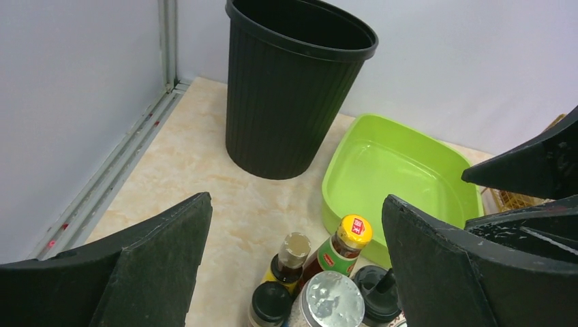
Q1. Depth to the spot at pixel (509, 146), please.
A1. 84.0 centimetres.

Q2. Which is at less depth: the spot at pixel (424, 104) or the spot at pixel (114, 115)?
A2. The spot at pixel (114, 115).

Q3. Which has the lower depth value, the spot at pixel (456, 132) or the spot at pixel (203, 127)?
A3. The spot at pixel (203, 127).

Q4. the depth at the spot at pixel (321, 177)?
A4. 59.8 centimetres.

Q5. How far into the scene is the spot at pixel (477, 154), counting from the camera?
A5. 83.5 centimetres.

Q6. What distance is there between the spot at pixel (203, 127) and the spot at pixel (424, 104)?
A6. 56.5 centimetres.

